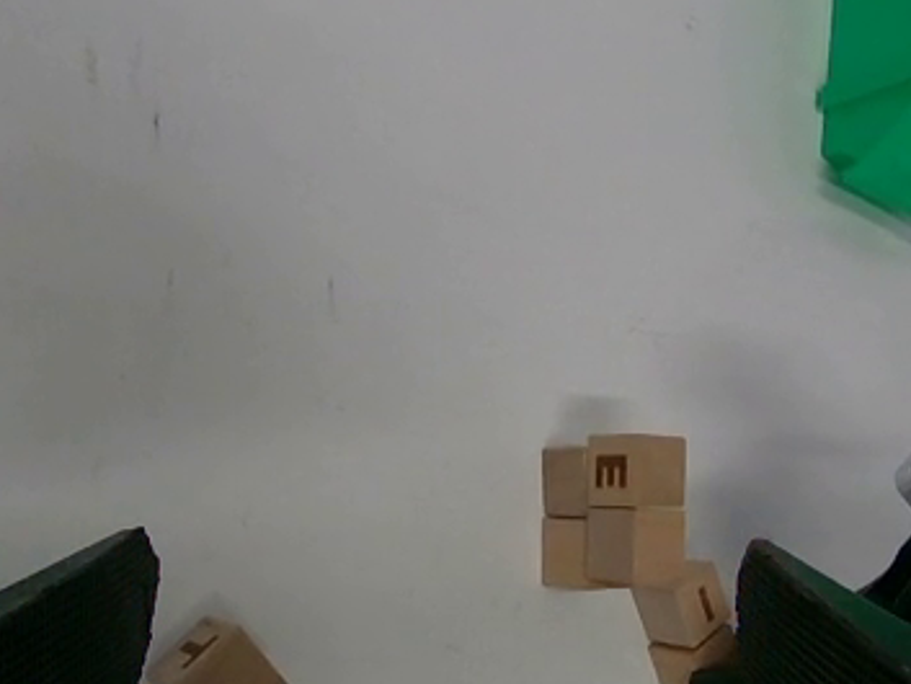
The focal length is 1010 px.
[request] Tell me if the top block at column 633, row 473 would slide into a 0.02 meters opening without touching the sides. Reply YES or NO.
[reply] NO.
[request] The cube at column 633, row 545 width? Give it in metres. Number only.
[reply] 0.040
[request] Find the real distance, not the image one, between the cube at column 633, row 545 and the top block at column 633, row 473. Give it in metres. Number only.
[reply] 0.029
